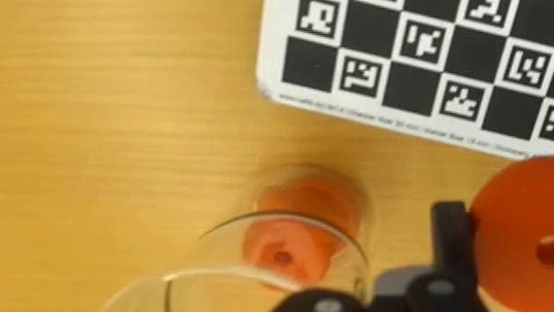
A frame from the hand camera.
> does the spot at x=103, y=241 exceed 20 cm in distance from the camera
yep
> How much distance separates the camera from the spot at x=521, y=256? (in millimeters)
158 mm
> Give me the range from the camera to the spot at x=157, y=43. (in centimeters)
31.1 cm
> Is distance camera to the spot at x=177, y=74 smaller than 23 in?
yep
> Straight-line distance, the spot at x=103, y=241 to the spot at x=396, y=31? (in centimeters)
17.0 cm
